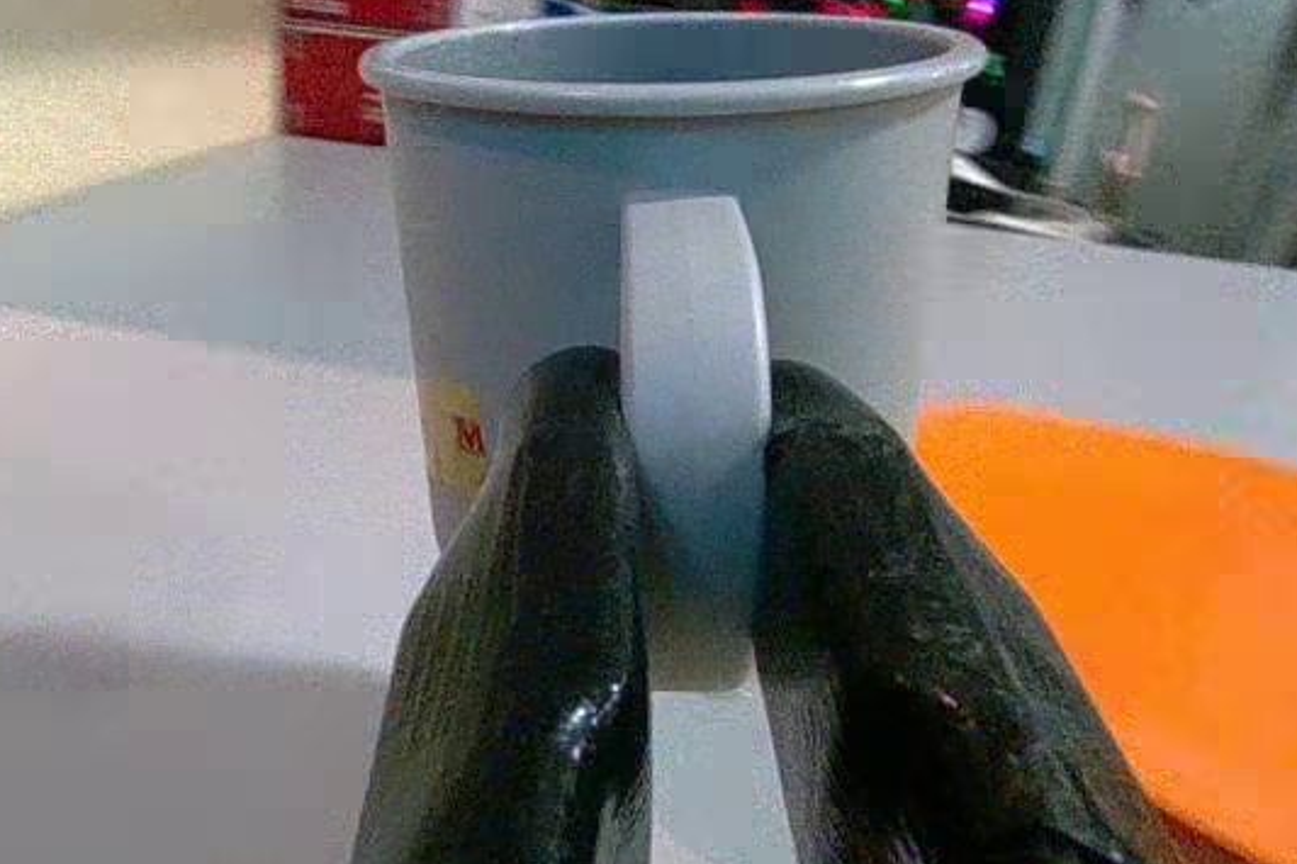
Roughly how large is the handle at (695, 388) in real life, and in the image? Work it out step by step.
Real size: about 4.6 cm
Edges: (695, 198), (695, 687)
Size in the image = 687 - 198 = 489 px
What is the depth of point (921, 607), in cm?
6.1
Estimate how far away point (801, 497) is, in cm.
7.1
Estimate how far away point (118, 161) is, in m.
0.642
